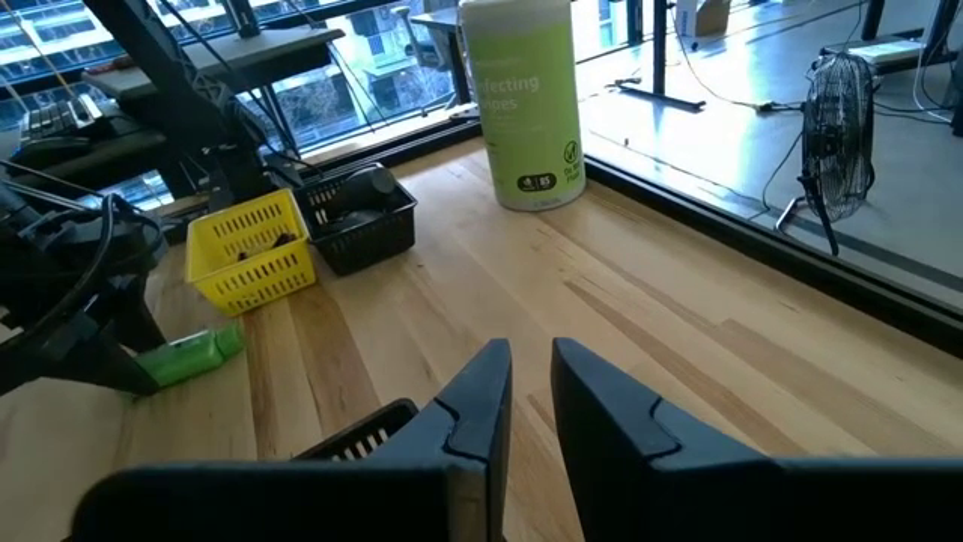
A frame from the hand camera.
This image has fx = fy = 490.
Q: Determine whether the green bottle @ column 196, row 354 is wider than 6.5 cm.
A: No
